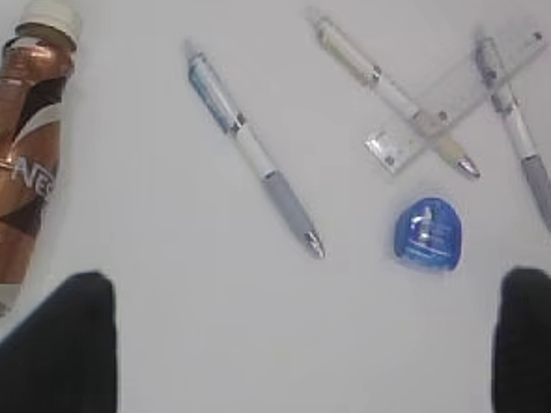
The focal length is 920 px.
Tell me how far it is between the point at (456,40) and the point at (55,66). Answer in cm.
26.8 cm.
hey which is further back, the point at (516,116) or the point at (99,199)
The point at (516,116).
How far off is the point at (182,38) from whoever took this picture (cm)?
54.5 cm.
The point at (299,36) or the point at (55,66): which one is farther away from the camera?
The point at (299,36).
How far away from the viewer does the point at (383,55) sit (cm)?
57.9 cm.
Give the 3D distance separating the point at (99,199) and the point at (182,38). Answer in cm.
11.2 cm.
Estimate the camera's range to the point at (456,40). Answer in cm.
59.8 cm.
